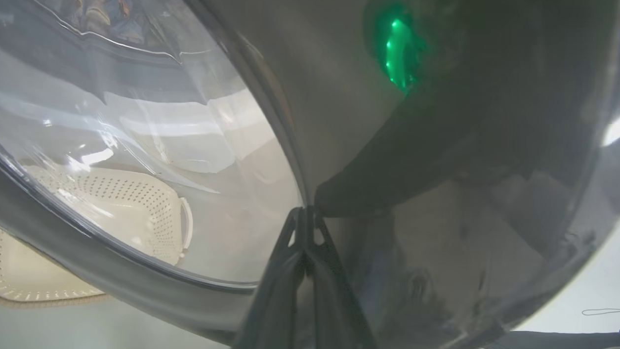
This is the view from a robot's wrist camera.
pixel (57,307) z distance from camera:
42 cm
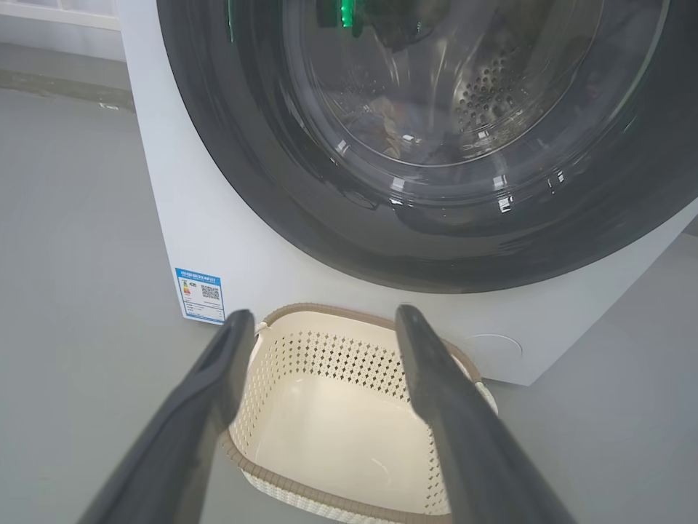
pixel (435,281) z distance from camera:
40 cm
